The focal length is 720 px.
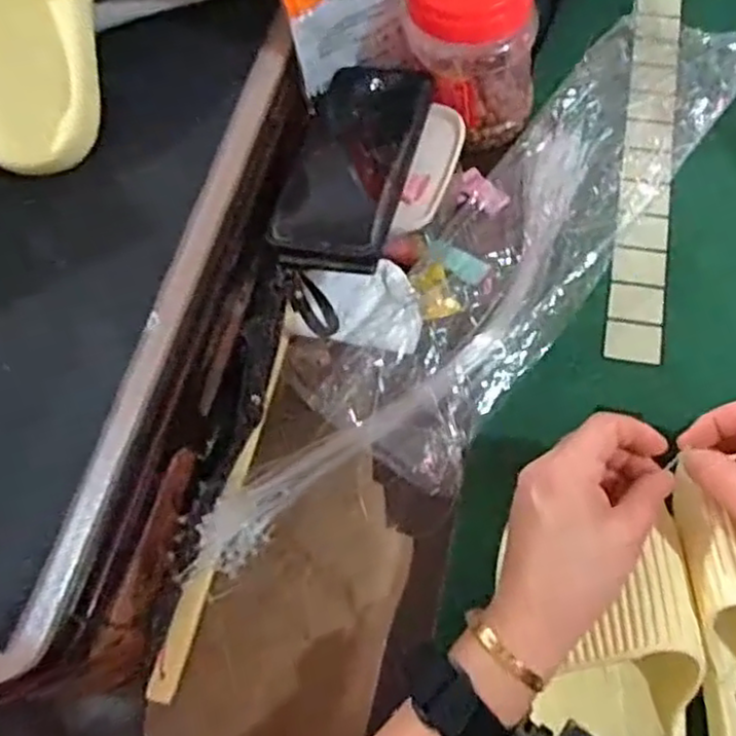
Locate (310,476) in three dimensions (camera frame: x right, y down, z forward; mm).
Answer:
(-33, 68, 485)

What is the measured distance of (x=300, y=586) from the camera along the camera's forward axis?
47.2 cm

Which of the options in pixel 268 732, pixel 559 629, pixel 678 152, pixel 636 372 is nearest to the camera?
pixel 559 629

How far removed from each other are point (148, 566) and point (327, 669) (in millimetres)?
120

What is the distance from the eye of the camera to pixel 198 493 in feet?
1.612

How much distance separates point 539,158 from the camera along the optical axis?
542mm

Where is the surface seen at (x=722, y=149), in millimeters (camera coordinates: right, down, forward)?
(275, -170, 515)

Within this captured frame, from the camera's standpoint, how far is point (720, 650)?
0.384m

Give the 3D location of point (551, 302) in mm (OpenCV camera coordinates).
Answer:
(124, -44, 469)

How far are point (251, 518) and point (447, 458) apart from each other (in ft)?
0.429

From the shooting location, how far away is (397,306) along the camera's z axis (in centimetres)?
52.2

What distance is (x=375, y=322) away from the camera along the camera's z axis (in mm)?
522

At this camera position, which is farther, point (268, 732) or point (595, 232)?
point (595, 232)

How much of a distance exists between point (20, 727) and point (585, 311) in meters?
0.975

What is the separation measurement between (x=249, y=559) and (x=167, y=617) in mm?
56

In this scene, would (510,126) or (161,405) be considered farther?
(510,126)

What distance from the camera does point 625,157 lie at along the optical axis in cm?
54.2

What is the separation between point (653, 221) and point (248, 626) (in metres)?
0.393

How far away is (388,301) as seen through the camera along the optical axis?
526mm

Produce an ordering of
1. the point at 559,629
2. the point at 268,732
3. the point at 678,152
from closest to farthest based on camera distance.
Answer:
the point at 559,629 → the point at 268,732 → the point at 678,152

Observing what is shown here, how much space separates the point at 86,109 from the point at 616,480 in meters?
0.393

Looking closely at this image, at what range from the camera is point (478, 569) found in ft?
1.483

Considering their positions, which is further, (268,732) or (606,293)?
(606,293)
